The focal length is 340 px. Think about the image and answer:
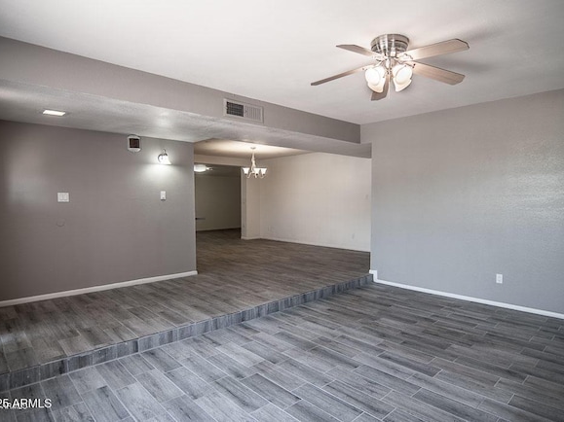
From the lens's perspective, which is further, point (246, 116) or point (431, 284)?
point (431, 284)

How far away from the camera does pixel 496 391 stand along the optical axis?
2531 mm

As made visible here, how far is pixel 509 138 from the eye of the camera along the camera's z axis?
427 centimetres

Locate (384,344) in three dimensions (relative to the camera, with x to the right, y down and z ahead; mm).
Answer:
(1026, 1343, 3359)

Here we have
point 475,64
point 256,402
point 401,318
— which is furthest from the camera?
point 401,318

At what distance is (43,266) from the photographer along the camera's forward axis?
4.65 m

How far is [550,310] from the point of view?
401 cm

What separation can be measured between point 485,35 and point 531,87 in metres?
1.78

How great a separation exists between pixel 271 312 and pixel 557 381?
2.89 metres

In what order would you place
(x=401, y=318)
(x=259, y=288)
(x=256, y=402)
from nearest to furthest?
(x=256, y=402)
(x=401, y=318)
(x=259, y=288)

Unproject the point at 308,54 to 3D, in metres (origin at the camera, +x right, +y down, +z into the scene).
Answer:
(0.23, -1.37, 2.96)

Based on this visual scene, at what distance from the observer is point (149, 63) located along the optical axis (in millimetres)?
3151

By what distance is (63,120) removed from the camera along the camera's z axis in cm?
429

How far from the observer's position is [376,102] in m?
4.39

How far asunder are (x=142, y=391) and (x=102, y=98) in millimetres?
2579

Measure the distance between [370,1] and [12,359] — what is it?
12.9 feet

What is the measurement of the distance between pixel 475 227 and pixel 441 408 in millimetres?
2971

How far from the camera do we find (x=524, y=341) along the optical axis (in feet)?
11.1

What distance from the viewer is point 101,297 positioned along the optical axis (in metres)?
4.74

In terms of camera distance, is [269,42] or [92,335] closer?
[269,42]

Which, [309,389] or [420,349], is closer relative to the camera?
[309,389]

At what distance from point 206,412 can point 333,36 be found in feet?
9.65

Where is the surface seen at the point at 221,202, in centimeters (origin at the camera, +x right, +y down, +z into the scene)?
(-257, -35, 1453)
